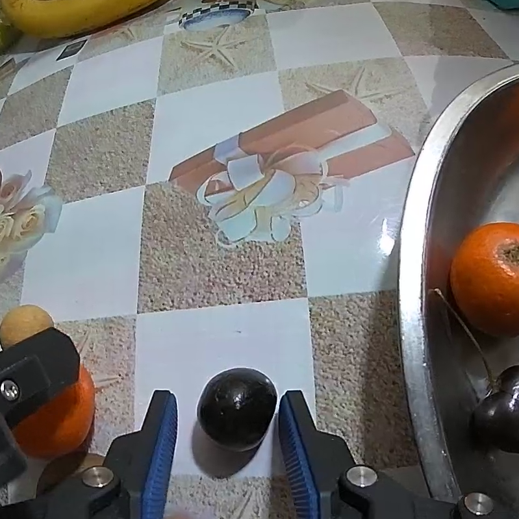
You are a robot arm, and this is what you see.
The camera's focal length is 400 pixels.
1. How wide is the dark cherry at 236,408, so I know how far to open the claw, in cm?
Something like 2.3 centimeters.
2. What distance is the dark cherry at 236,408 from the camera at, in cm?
The camera is 11.4 centimeters from the dark cherry at 236,408.
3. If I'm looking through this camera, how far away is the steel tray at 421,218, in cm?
Roughly 10.4 centimeters.
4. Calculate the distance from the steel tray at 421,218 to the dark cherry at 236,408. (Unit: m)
Approximately 0.078 meters.
